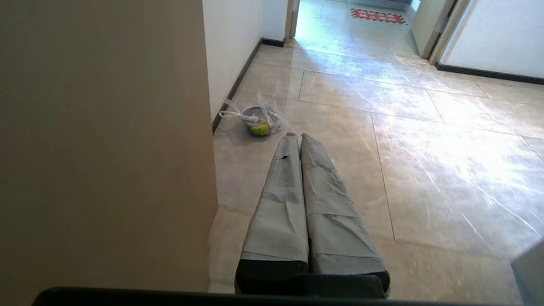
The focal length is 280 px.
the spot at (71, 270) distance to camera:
24.3 centimetres
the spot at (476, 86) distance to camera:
196.1 centimetres
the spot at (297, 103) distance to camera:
159.7 centimetres
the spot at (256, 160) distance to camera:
121.8 centimetres
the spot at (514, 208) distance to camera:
112.9 centimetres
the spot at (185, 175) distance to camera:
48.6 centimetres
